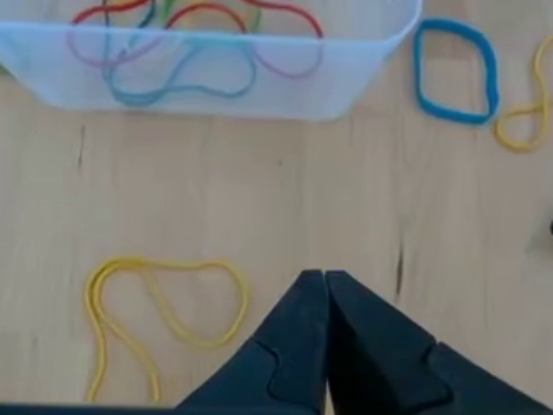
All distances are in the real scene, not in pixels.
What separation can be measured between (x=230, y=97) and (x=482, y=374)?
0.218m

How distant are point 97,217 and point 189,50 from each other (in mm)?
99

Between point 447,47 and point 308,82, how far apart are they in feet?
0.359

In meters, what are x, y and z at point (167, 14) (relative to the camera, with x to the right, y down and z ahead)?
(-0.061, -0.107, 0.294)

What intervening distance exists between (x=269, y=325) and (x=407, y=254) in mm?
201

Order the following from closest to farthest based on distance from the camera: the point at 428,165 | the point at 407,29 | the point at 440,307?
1. the point at 407,29
2. the point at 440,307
3. the point at 428,165

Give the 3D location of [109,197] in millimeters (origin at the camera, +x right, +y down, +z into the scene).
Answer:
(-84, -5, 265)

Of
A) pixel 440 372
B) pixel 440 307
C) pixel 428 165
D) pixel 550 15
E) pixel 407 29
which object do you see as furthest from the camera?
pixel 550 15

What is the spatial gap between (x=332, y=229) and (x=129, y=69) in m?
0.122

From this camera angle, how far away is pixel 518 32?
31.4 centimetres

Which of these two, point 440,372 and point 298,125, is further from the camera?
point 298,125

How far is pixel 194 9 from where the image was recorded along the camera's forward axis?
0.297 m

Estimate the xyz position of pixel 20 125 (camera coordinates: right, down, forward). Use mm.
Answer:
(-132, -42, 272)

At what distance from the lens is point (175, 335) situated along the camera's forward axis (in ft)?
0.816

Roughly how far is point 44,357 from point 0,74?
15.0cm

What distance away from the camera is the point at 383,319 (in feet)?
0.270

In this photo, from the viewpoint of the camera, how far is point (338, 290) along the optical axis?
0.095 metres

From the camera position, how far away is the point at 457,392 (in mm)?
61

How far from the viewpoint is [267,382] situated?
0.205 ft

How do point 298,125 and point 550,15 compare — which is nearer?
point 298,125

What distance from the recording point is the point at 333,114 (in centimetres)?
28.1

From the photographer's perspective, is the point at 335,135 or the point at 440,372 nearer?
the point at 440,372

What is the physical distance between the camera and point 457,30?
0.309m
